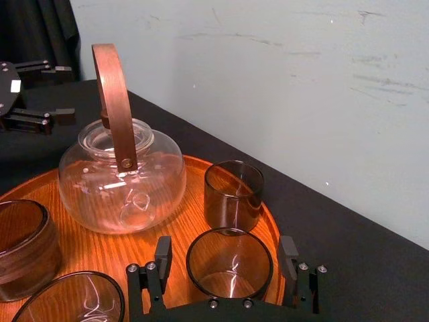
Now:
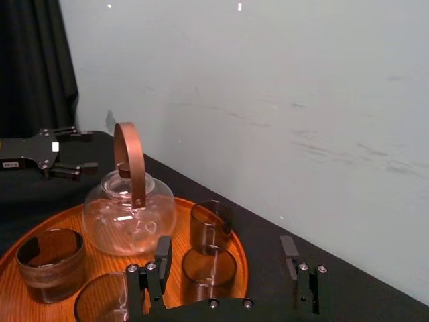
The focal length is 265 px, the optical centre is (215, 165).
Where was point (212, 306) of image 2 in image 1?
on the gripper
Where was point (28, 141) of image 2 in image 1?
out of view
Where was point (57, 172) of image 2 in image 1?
[18, 120]
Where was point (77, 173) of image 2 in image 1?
[45, 122]
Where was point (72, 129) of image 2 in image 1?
[44, 63]
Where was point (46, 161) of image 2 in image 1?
[0, 105]
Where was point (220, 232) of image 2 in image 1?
[247, 204]
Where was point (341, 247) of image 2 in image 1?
[415, 228]
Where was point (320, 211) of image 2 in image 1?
[387, 177]
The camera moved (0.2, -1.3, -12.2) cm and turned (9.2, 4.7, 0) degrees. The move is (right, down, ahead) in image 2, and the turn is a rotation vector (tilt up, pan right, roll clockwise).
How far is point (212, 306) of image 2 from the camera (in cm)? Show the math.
Same point in image 1: it moves with the camera, so can't triangulate
Depth ≈ 12.4 cm
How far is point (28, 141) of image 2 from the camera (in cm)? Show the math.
Same point in image 1: out of view, so can't triangulate
Depth ≈ 39.7 cm
